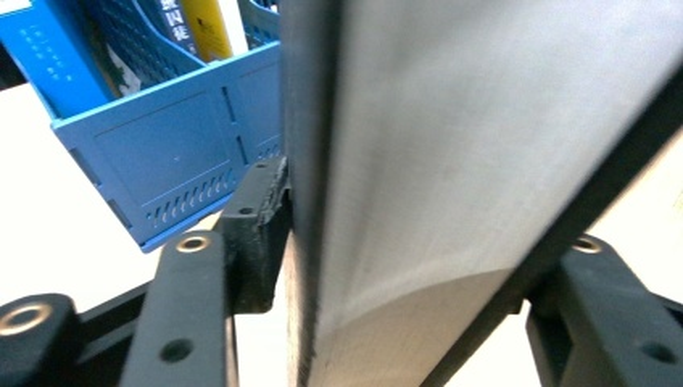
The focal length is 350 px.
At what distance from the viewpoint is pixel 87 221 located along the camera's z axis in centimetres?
24.3

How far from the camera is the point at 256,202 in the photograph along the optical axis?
0.083 m

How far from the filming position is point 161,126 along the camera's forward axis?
189mm

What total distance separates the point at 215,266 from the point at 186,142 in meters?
0.159

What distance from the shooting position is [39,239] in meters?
0.232

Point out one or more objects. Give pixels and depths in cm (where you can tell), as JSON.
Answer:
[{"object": "blue file rack", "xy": [168, 162], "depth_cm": 20.3}, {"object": "black book", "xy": [451, 162]}]

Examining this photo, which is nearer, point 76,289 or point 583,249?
point 583,249

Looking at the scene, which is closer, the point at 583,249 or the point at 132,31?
the point at 583,249

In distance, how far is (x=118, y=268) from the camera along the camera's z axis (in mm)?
213

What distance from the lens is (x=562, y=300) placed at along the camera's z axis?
62mm

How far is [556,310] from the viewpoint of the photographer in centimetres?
6.7

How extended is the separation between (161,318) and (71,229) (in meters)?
0.240

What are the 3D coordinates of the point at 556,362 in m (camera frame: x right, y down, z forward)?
(0.040, 0.031, 0.063)

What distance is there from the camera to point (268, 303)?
83 millimetres

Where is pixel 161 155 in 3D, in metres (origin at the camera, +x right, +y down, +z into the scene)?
(-0.101, -0.021, 0.198)

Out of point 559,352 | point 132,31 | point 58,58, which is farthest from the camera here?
point 132,31

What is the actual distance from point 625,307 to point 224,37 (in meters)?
0.301

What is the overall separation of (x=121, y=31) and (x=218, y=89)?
0.608 feet
